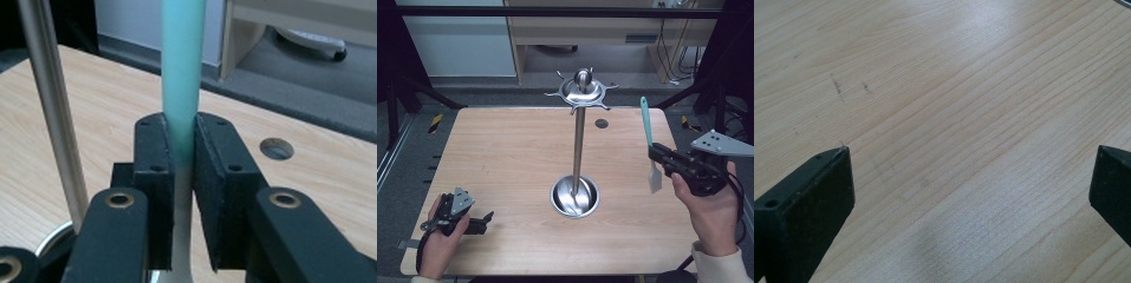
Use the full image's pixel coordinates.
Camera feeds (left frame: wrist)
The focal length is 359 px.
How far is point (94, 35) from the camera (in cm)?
186.1
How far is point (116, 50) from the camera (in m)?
2.001
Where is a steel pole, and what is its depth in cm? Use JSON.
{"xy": [40, 63], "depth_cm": 22.6}
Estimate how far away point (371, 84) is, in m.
1.702
